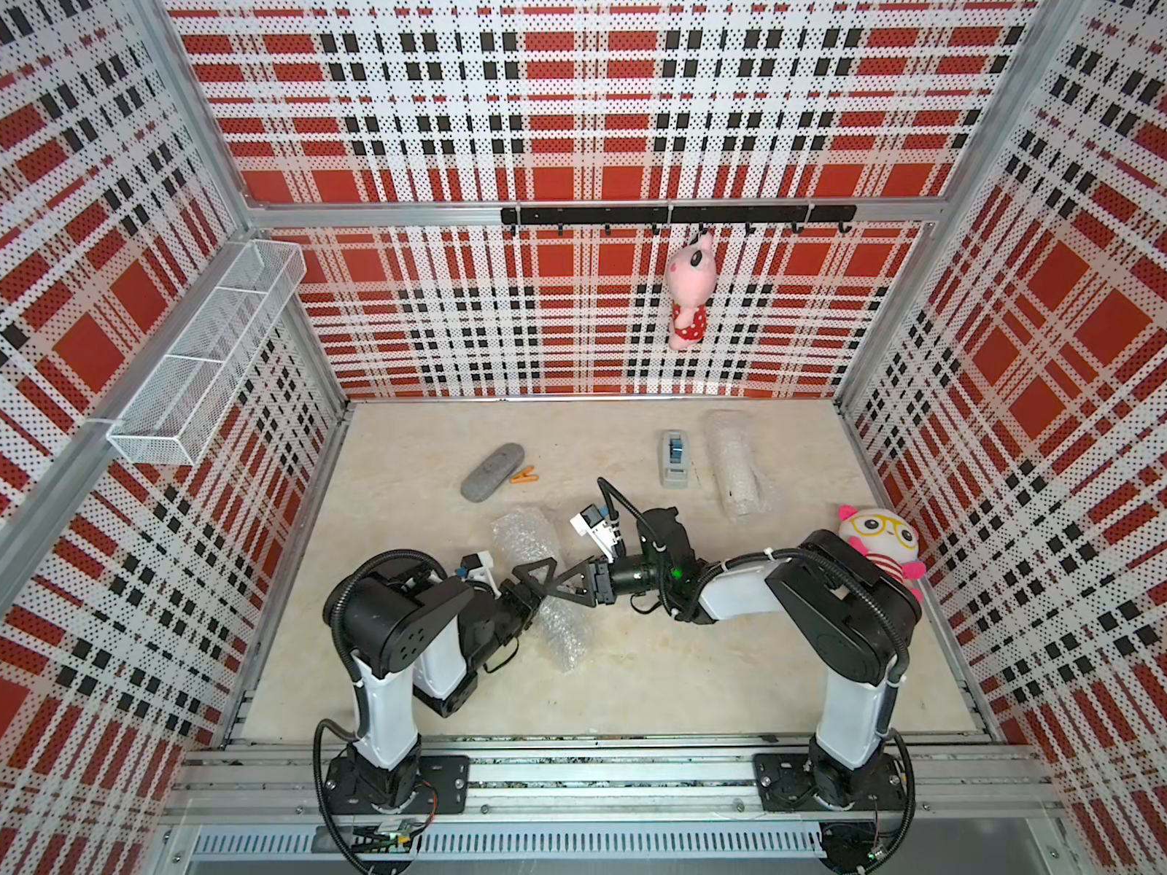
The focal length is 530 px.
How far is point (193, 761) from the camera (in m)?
0.778
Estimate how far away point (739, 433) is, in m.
1.091
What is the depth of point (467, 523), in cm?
103.1
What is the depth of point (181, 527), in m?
0.779
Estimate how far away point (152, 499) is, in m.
0.725
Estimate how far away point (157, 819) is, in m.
0.724
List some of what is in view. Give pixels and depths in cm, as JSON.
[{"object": "grey tape dispenser", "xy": [675, 445], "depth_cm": 108.1}, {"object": "aluminium base rail", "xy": [268, 808], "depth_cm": 73.3}, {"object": "pink hanging plush toy", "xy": [688, 279], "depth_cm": 92.4}]
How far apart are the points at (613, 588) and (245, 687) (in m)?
0.632
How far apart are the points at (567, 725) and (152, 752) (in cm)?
56.2
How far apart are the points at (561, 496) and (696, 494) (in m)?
0.272
